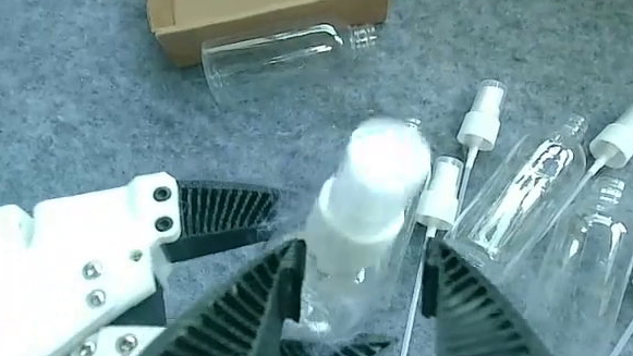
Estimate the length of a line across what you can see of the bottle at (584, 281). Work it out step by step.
True span ≈ 4.6 cm
Endpoints: (541, 269), (623, 293)
Span in the image = √((623 - 541)² + (293 - 269)²) = 85 px
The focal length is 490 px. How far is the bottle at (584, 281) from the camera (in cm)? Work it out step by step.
Depth = focal length · true span / span in the image = 490 · 4.6 / 85 = 26.5 cm
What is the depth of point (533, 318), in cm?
27.4
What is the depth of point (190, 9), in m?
0.358
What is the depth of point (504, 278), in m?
0.282
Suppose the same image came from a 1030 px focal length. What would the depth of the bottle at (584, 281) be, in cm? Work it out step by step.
Depth = focal length · true span / span in the image = 1030 · 4.6 / 85 = 55.7 cm
